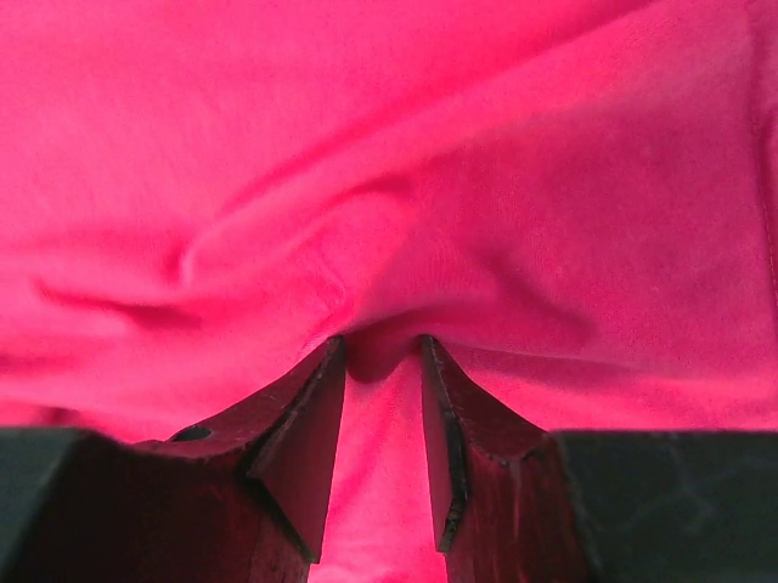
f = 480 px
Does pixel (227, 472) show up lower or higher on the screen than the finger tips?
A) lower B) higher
A

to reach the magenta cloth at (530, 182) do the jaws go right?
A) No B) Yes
B

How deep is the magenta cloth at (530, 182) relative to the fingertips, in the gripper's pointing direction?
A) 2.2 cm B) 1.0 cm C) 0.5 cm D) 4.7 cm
A

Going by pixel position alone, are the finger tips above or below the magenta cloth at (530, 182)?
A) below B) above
A

